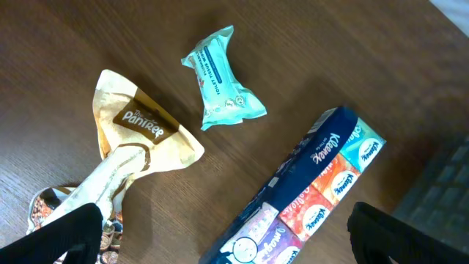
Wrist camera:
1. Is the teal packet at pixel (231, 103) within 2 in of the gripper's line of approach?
Yes
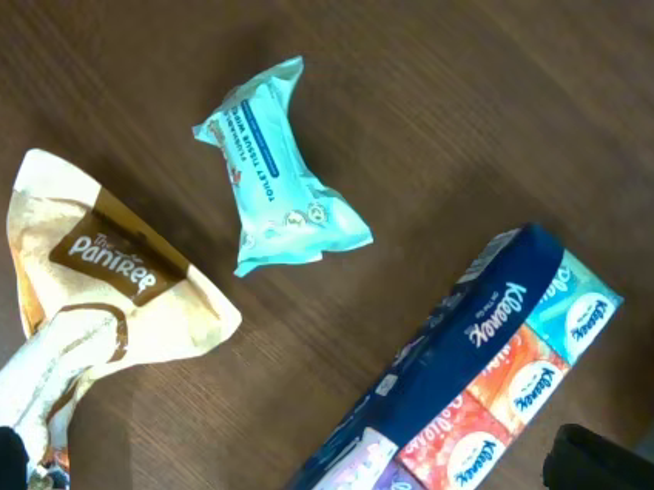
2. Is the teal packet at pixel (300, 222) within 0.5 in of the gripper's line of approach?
No
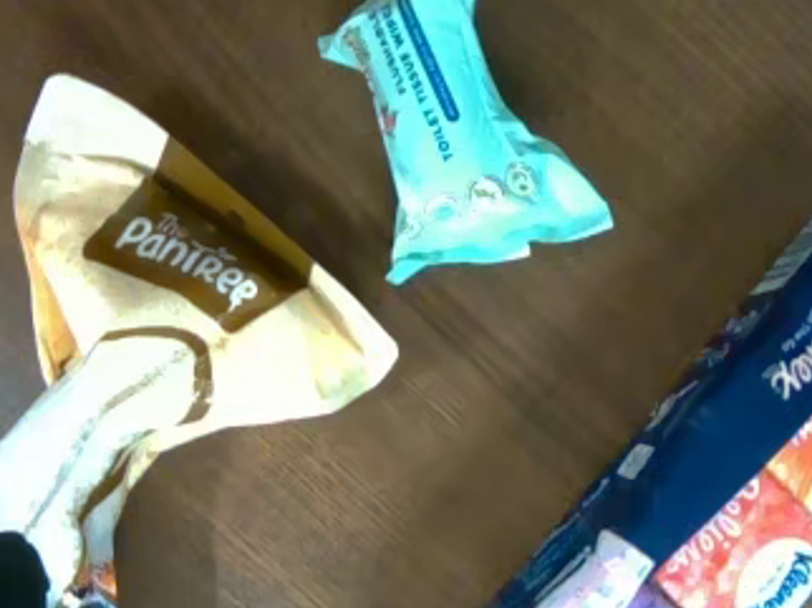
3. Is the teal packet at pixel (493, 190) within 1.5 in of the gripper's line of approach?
Yes
